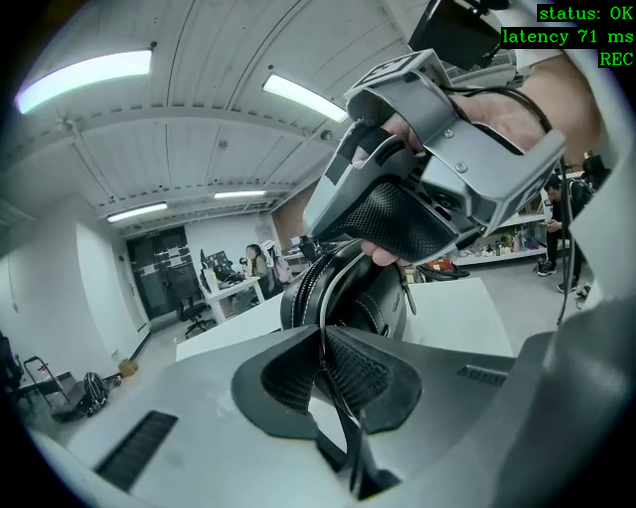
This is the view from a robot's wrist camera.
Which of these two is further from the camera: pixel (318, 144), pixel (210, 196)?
pixel (210, 196)
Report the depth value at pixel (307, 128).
1.90 m
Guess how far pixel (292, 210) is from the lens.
4.06 m
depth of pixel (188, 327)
1.99 m
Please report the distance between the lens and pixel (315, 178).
3.26 m
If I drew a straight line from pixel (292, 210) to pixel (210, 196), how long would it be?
2.11 m
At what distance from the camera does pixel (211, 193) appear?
2.48 m
